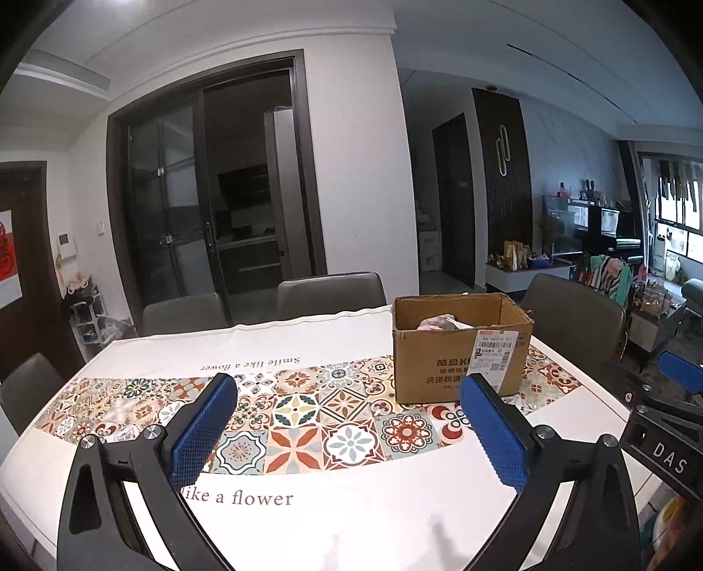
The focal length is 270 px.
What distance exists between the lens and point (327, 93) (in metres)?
1.300

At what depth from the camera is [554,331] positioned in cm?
57.1

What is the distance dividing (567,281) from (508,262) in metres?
2.020

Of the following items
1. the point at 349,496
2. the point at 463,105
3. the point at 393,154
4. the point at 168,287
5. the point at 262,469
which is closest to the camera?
the point at 349,496

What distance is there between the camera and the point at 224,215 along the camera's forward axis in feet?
11.484

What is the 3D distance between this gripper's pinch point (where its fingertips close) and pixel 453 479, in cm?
29.9

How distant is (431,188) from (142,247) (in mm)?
3699

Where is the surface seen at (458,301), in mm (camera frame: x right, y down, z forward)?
(220, 4, 511)

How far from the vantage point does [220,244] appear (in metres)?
3.376

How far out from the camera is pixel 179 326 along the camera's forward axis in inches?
34.16

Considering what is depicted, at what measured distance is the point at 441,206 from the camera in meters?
3.534

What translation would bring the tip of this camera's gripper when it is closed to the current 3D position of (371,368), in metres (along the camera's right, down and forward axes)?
(0.051, 0.117, 0.442)

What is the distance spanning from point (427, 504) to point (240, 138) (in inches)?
158.64

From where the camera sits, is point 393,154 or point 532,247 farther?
point 532,247

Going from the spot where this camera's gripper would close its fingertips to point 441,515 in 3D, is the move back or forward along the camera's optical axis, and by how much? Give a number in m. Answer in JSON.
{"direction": "forward", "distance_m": 0.108}

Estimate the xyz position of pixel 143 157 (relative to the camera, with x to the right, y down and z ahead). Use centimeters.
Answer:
(-150.0, -103.4, 134.1)

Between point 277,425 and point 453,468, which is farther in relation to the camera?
point 277,425

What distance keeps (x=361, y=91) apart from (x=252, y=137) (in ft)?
7.898

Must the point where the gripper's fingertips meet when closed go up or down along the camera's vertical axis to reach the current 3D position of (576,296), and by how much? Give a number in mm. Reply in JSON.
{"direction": "up", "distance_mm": 41}

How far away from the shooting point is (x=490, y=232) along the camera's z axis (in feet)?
8.195

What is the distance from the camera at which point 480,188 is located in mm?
2461

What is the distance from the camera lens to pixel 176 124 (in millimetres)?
1308

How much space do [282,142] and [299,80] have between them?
0.459 m

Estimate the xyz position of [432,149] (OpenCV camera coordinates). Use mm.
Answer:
(1188, -2121, 3301)

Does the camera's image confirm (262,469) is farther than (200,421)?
Yes

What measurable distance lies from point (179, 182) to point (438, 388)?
75.86 inches

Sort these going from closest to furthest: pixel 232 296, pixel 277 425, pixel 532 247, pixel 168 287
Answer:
pixel 277 425 → pixel 168 287 → pixel 532 247 → pixel 232 296
